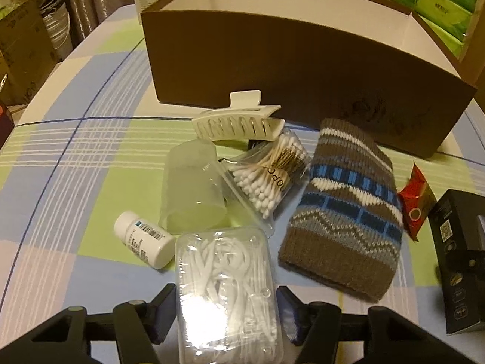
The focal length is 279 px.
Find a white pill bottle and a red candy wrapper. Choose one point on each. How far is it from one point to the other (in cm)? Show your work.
White pill bottle: pixel (144, 240), depth ≈ 19.2 cm
Red candy wrapper: pixel (416, 206), depth ≈ 20.8 cm
Gap across the image ≈ 23.0 cm
Depth gap = 20.8 − 19.2 = 1.6 cm
Total distance = √(gap across the image² + depth gap²) = √(23.0² + 1.6²) = 23.1 cm
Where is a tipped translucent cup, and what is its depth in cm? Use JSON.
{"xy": [191, 191], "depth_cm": 20.8}
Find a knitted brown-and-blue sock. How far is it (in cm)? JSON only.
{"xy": [344, 214], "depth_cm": 19.3}
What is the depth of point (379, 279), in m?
0.177
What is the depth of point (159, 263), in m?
0.194
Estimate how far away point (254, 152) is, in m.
0.237
